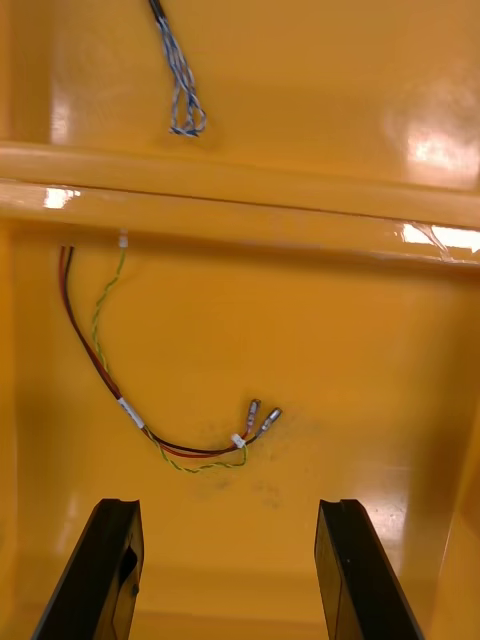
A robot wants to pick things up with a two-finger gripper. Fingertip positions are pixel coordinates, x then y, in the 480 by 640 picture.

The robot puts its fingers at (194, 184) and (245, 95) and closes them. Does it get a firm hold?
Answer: No

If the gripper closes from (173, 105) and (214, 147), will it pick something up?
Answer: Yes

